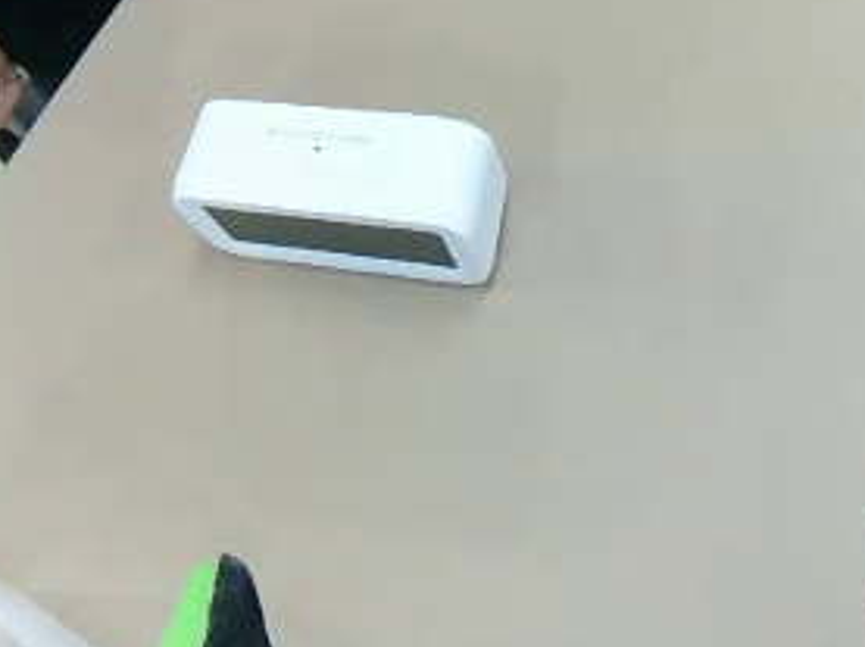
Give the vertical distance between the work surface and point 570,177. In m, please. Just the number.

0.000

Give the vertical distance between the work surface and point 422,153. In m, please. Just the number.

0.070

